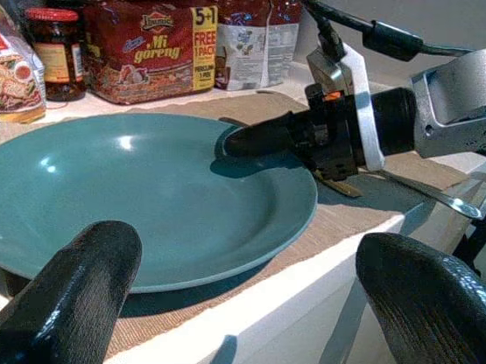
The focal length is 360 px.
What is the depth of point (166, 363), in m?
0.161
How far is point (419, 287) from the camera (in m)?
0.076
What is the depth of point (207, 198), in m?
0.275
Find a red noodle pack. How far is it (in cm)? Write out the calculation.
Location: (148, 49)
Opposite edges: (83, 52), (214, 52)
Span in the image = 214 − 83 = 131 px
True span ≈ 18.4 cm
Depth = focal length × true span ÷ span in the image = 360 × 18.4 ÷ 131 = 50.6 cm
